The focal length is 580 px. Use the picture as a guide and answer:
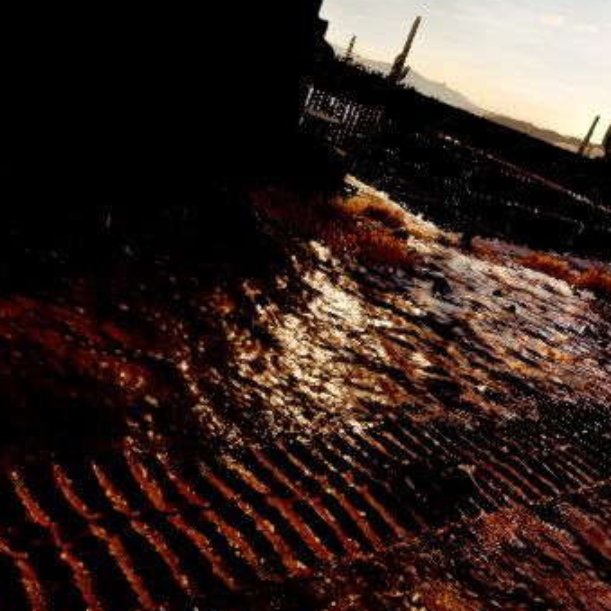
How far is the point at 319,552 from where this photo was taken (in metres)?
2.45

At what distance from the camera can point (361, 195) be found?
10059 millimetres

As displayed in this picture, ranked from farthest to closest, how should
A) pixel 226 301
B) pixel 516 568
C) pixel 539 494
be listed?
pixel 226 301
pixel 539 494
pixel 516 568

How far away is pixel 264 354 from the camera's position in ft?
12.5

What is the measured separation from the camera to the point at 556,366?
5.65m

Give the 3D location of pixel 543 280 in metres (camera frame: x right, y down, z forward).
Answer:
(3.77, -0.41, 8.98)

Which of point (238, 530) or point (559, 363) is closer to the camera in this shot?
point (238, 530)

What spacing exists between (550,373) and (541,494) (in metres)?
2.19

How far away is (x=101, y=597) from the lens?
6.52ft

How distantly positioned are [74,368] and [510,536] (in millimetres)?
2328

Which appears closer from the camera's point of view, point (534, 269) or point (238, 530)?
point (238, 530)

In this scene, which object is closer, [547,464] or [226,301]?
[547,464]

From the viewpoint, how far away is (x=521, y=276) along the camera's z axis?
347 inches

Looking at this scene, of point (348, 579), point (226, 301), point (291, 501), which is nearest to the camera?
point (348, 579)

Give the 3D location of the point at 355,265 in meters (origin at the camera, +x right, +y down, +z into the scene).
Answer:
(0.56, -0.45, 6.30)

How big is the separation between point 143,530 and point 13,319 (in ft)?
4.76

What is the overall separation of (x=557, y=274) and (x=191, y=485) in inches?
339

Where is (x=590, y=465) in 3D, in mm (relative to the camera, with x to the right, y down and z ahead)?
(1954, 1088, 3966)

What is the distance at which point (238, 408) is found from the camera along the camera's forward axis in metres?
3.15

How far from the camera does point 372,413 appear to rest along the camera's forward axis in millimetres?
3688

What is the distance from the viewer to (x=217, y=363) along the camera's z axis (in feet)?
11.5

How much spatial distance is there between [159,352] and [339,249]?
3.47 metres

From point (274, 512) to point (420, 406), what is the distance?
1.62 m
